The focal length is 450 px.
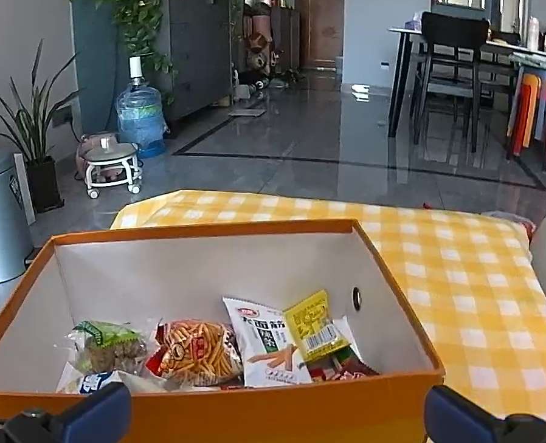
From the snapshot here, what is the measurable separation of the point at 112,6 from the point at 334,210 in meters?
2.382

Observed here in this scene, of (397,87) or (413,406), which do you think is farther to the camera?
(397,87)

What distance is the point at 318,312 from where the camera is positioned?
1.388 ft

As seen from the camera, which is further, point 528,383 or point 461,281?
point 461,281

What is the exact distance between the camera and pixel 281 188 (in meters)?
2.042

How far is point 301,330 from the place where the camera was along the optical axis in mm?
412

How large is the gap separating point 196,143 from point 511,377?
2.593 metres

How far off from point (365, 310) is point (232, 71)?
3.770 meters

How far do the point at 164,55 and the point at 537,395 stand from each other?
276.1cm

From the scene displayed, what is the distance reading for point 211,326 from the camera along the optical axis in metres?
0.383

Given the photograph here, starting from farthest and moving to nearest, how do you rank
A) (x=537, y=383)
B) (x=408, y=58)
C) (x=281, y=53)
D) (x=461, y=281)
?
(x=281, y=53), (x=408, y=58), (x=461, y=281), (x=537, y=383)

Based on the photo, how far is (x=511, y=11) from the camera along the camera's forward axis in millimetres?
3928

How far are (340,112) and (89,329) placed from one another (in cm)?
351.0

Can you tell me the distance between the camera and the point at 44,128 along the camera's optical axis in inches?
70.95

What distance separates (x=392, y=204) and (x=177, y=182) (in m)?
0.983

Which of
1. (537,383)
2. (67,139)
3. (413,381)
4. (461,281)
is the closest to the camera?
(413,381)

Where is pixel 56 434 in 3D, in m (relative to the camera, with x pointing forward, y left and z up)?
(0.084, 0.048, -0.045)

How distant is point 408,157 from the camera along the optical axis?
2.547 m

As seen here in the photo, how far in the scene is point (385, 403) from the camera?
0.237m

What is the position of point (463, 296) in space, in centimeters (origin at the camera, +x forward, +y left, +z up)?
(50.3, -22.6, -8.5)

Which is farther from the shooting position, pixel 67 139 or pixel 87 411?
pixel 67 139

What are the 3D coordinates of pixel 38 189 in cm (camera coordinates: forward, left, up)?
(179.3, 101.0, 16.5)

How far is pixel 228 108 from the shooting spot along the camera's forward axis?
149.96 inches
